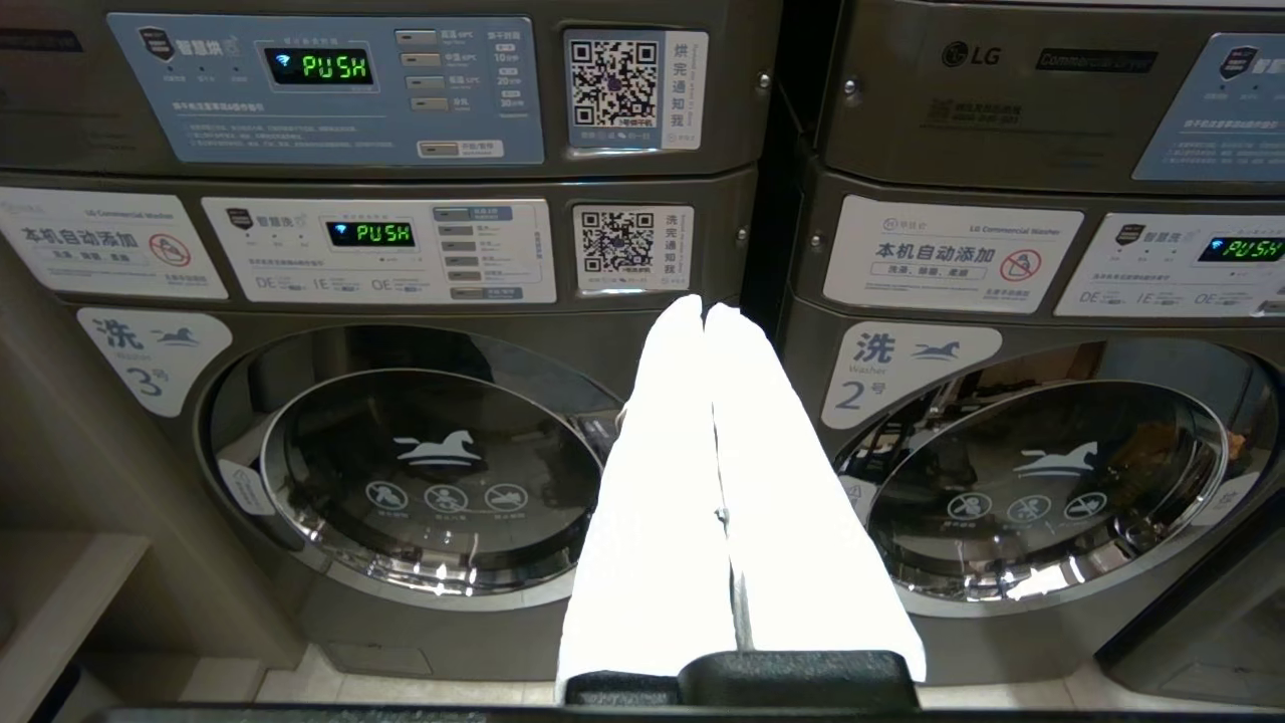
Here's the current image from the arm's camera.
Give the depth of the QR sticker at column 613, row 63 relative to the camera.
I'd say 0.466 metres.

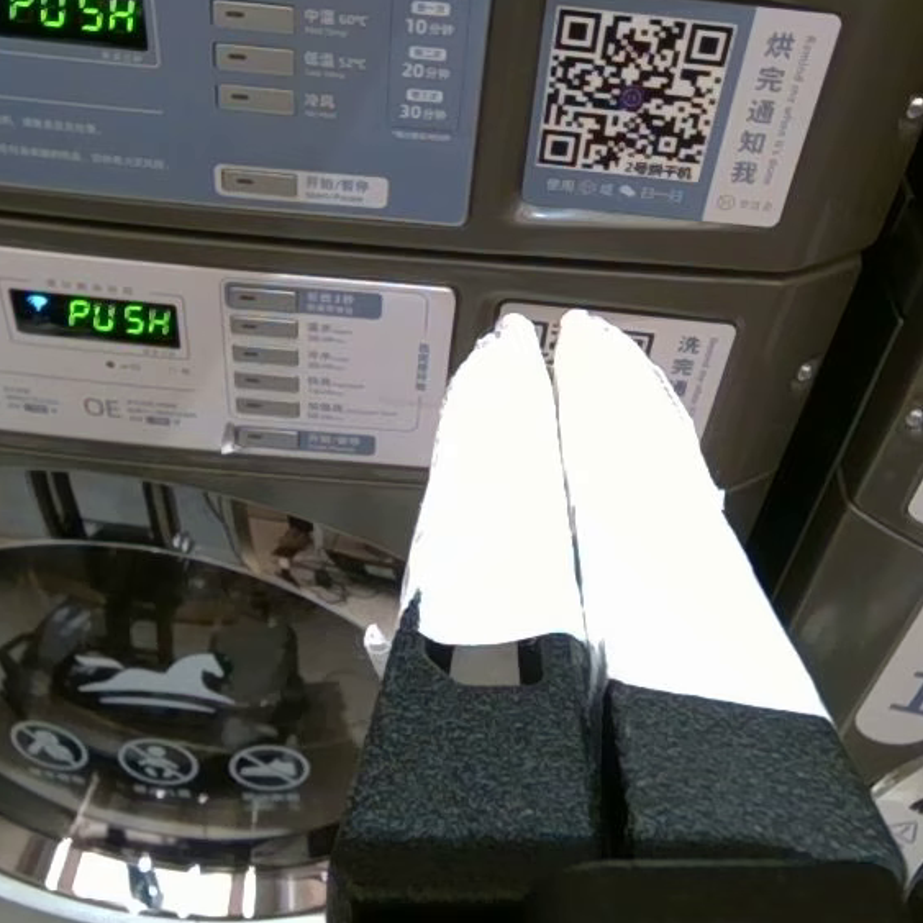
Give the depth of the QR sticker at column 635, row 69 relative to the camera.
I'd say 0.376 metres.

